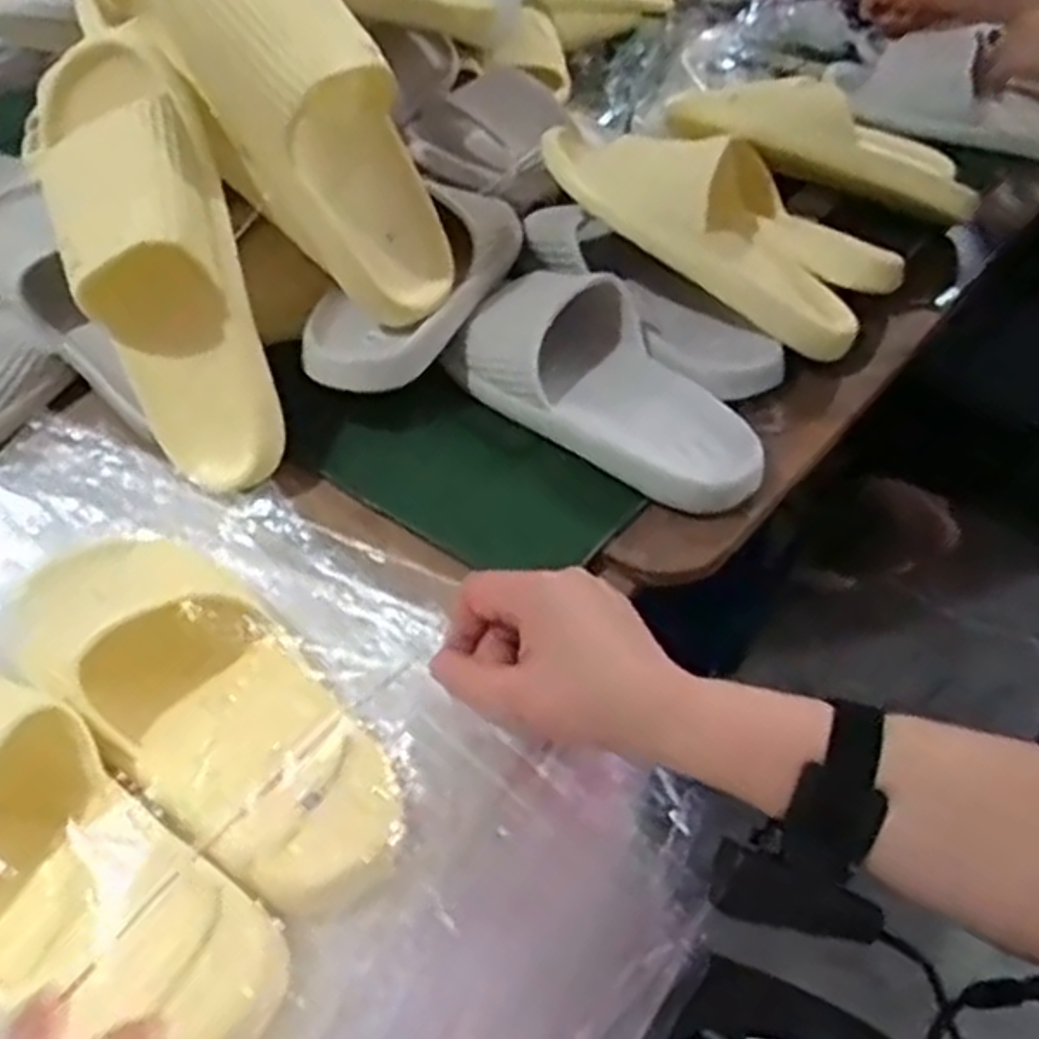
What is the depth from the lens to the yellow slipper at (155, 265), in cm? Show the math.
Edges: (83, 41), (229, 492)
Actual span parallel to the image plane ≈ 28.2 cm
Apparent span = sqrt((229 - 83)^2 + (492 - 41)^2) = 474 px
Focal length ≈ 1080 px
Distance from the camera = focal length * actual span / apparent span = 1080 * 28.2 / 474 = 64.3 cm
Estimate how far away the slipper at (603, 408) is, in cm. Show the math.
Edges: (475, 311), (764, 476)
Actual span parallel to the image plane ≈ 21.3 cm
Apparent span = sqrt((764 - 475)^2 + (476 - 311)^2) = 333 px
Distance from the camera = focal length * actual span / apparent span = 1080 * 21.3 / 333 = 69.1 cm
